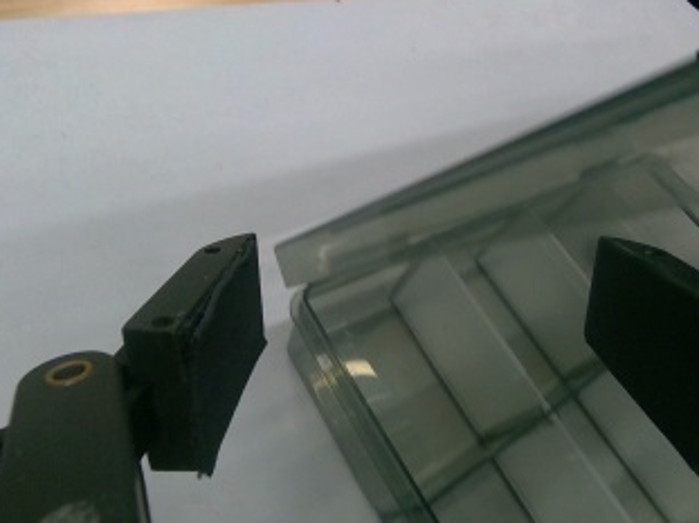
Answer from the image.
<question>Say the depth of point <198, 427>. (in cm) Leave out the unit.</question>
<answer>7.4</answer>
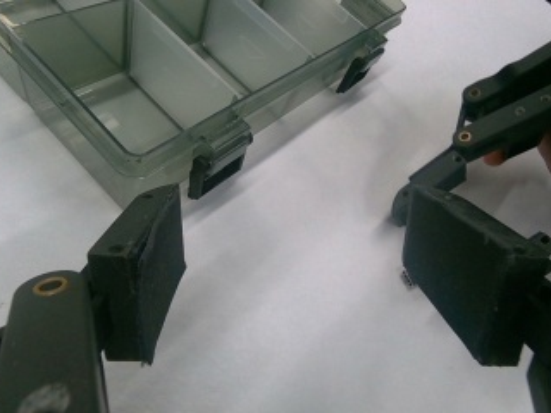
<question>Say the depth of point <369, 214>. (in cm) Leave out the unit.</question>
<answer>19.0</answer>
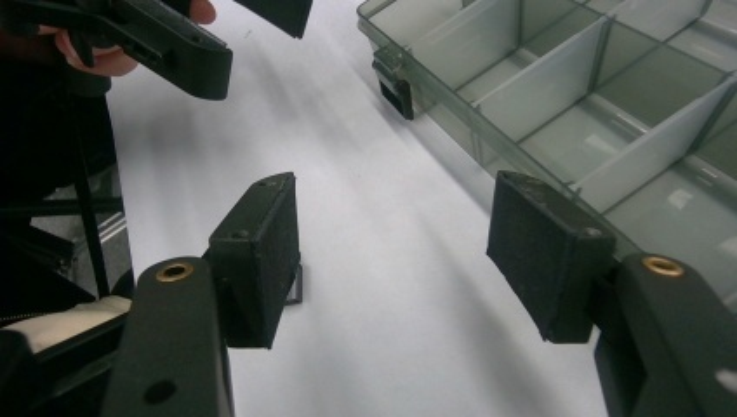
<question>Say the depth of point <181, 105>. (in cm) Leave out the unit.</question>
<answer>28.2</answer>
